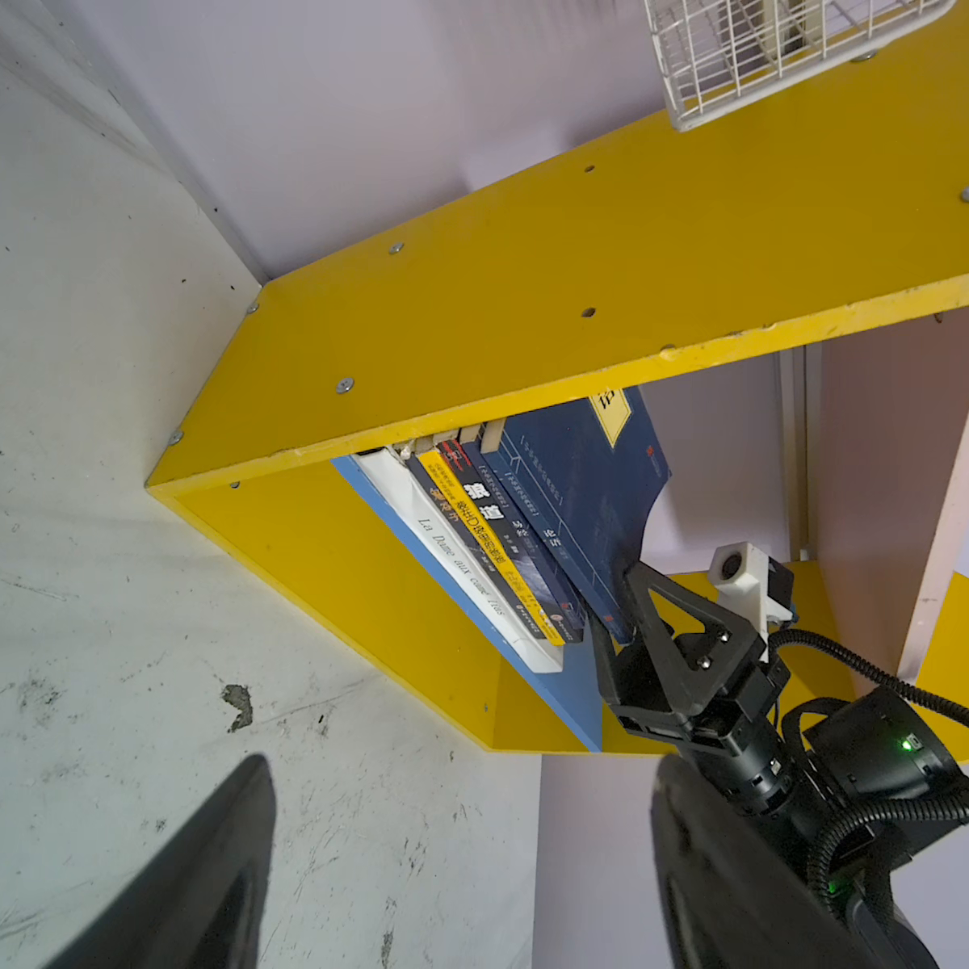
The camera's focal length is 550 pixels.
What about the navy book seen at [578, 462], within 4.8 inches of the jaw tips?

nope

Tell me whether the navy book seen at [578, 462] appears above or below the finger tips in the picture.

above

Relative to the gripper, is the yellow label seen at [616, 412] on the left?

nope

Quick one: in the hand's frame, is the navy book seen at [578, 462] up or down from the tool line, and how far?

down by 1.9 inches

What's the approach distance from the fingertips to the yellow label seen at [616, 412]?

around 11.0 inches

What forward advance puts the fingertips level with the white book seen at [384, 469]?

around 7.4 inches

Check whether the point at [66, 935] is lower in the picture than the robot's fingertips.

yep

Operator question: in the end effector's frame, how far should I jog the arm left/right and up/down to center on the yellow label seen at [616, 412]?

right by 4.0 inches; down by 1.5 inches

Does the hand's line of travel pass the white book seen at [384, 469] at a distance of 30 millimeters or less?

nope

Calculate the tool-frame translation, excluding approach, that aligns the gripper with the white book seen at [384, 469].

left by 1.6 inches; down by 1.3 inches

